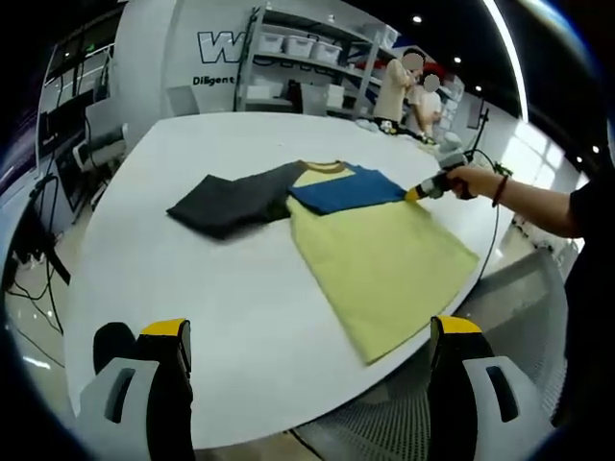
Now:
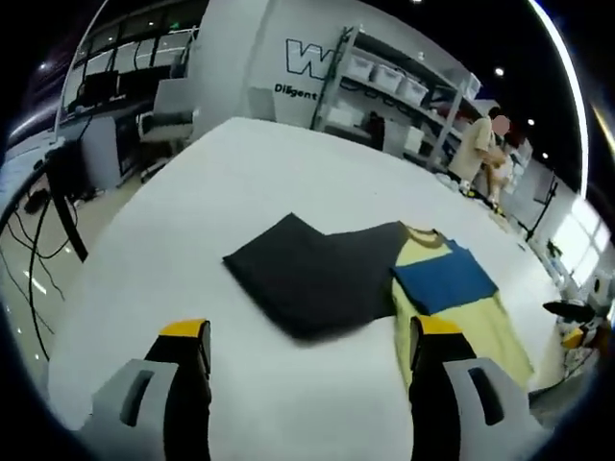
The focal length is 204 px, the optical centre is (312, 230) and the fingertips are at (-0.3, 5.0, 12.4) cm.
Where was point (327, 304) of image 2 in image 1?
[233, 215]
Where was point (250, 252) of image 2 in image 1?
[183, 202]
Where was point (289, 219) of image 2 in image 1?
[208, 178]
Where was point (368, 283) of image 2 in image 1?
[266, 201]
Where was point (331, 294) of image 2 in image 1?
[236, 210]
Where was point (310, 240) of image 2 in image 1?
[222, 186]
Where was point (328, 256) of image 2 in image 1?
[235, 192]
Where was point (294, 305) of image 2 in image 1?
[211, 219]
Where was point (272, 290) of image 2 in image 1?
[198, 218]
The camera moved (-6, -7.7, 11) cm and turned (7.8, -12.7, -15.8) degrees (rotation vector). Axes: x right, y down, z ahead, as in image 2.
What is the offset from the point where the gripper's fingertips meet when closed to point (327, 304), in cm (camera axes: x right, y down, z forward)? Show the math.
In image 1: (233, 215)
Lens distortion: too large to triangulate
Depth ≈ 19.0 cm
Right of the camera ≈ 1.5 cm
Down from the camera ≈ 7.3 cm
Offset = (right, down, depth) - fingertips = (1.5, 7.3, 19.0) - (-0.3, 5.0, 12.4) = (1.8, 2.3, 6.6) cm
Between the fingers? no
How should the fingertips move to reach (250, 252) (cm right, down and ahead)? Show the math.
In image 1: (183, 202)
Lens distortion: too large to triangulate
Depth ≈ 22.6 cm
Right of the camera ≈ -7.1 cm
Down from the camera ≈ 2.5 cm
Offset = (right, down, depth) - fingertips = (-7.1, 2.5, 22.6) - (-0.3, 5.0, 12.4) = (-6.8, -2.5, 10.2) cm
Between the fingers? no
